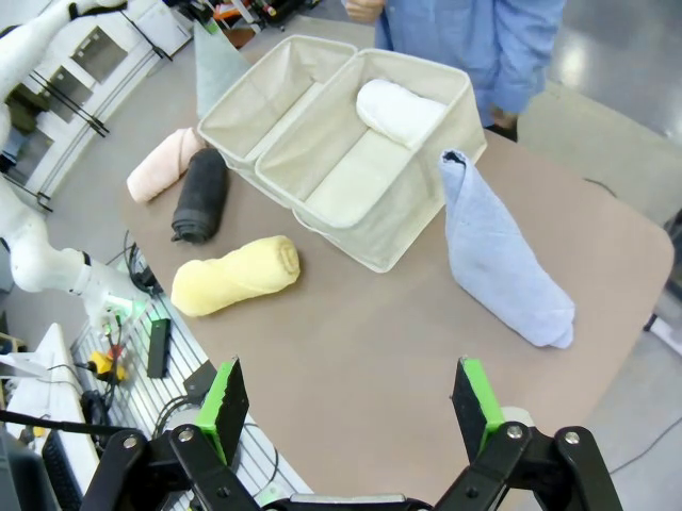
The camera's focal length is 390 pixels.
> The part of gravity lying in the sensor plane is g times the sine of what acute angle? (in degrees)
Approximately 33°.
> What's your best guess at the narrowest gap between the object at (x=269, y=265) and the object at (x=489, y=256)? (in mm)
Approximately 233 millimeters.
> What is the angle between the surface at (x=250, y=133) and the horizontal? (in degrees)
Approximately 87°.
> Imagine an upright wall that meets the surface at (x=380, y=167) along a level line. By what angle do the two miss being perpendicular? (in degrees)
Approximately 1°.
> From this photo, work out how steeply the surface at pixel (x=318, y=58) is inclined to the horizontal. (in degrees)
Approximately 84°.
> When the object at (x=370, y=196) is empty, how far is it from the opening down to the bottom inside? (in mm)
Approximately 139 millimeters.
